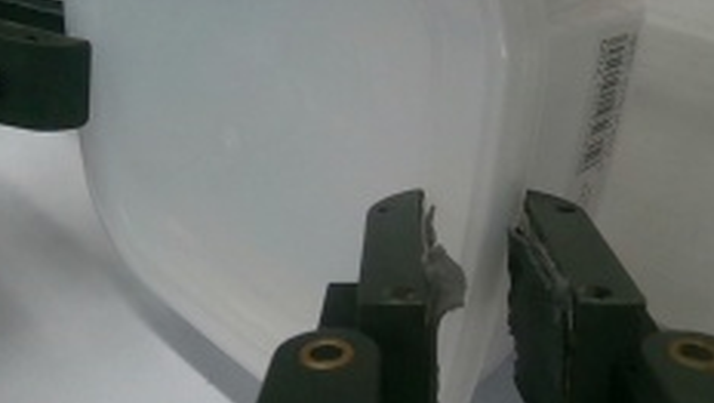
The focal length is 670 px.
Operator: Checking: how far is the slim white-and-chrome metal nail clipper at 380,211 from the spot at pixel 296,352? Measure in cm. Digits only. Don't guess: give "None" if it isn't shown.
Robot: None
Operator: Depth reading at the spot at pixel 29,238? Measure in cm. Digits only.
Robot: 26.4
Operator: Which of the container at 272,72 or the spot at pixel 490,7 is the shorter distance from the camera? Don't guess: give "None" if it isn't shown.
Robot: spot at pixel 490,7
